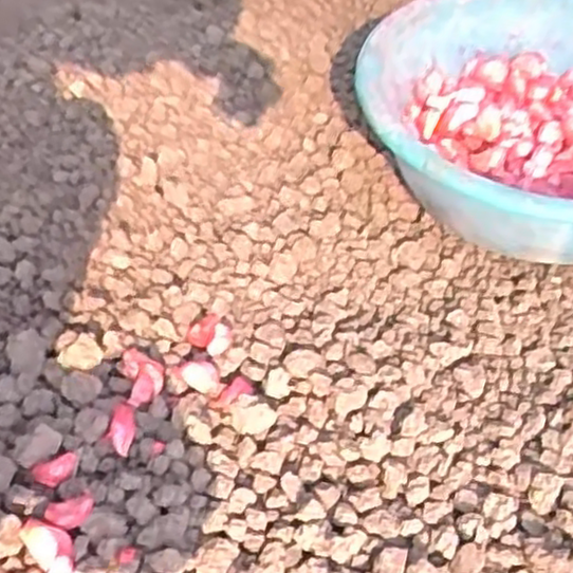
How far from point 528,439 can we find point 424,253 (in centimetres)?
18.4

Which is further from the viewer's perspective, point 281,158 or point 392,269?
point 281,158

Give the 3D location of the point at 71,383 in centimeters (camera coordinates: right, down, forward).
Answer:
(-14.6, 6.6, 54.8)

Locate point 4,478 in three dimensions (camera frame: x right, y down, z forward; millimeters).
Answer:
(-174, 119, 500)

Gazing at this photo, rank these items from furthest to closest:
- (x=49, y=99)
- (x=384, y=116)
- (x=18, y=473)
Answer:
(x=49, y=99) > (x=384, y=116) > (x=18, y=473)

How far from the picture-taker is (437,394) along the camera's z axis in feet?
1.781

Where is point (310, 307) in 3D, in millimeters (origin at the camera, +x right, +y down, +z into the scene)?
(19, 16, 609)

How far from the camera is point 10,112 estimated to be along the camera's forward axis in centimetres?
77.5

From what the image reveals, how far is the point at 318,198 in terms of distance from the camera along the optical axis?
0.683 meters

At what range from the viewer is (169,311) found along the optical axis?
0.590m

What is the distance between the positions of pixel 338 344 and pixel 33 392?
0.696 feet

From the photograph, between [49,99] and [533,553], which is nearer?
[533,553]

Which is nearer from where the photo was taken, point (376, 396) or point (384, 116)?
point (376, 396)

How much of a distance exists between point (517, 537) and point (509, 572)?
0.023 m

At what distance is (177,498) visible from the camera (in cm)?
48.9

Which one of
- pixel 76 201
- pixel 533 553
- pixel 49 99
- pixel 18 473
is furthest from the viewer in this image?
pixel 49 99

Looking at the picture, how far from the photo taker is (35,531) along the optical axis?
1.527 feet

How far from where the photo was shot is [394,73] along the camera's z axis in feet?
2.244

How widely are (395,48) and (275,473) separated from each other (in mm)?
378

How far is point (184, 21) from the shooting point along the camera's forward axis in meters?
0.872

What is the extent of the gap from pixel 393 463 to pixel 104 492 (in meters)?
0.185

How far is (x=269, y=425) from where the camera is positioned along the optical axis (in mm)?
522

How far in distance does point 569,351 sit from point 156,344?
0.998 feet
